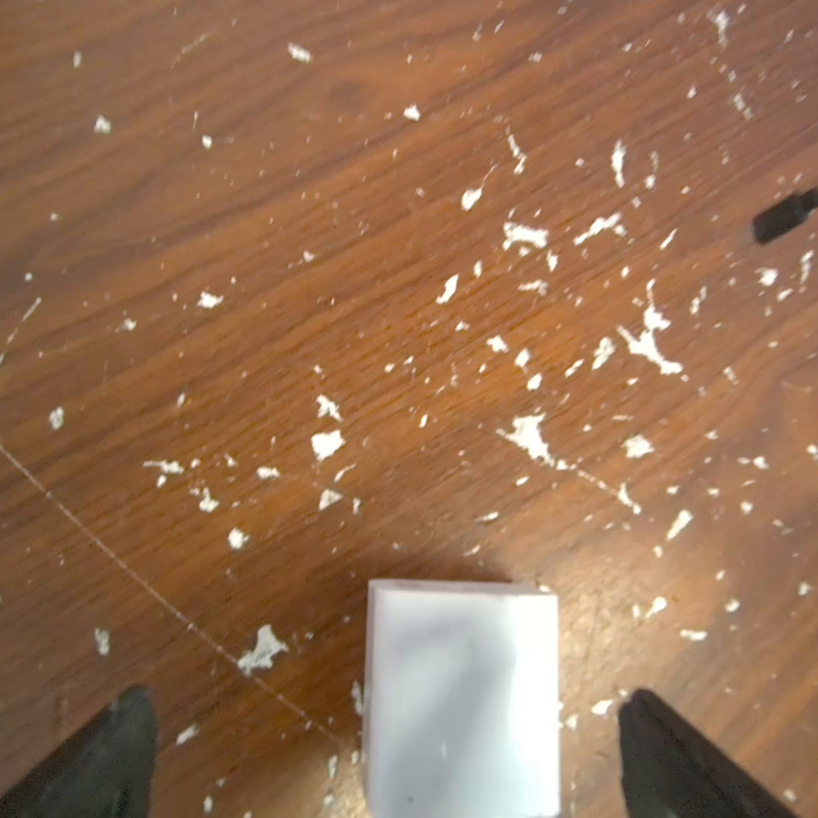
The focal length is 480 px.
Sideways, where's the white block seen at (x=464, y=704) compared to the fingertips?
Answer:
2.0 cm to the right, roughly.
What's the z-distance of the white block seen at (x=464, y=704) from the camera?
Answer:
It's roughly 11.7 cm from the lens.
Up or down, and how much, to bring the fingers in line with the white block seen at (x=464, y=704) in the wrist camera picture?
Answer:
2.1 cm down in the tool frame.
